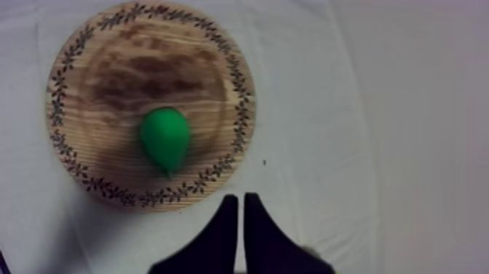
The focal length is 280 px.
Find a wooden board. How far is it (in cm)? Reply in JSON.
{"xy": [102, 81], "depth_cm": 33.9}
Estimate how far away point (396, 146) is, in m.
0.505
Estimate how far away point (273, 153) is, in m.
0.444
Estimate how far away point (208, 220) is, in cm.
39.5
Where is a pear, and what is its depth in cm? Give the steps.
Position in the image: (164, 139)
Edges: (146, 114), (185, 156)
Size in the image = √((185 - 146)² + (156 - 114)²) = 57 px
Actual size ≈ 7.1 cm
Distance from the camera = focal length · actual size / size in the image = 280 · 7.1 / 57 = 34.9 cm
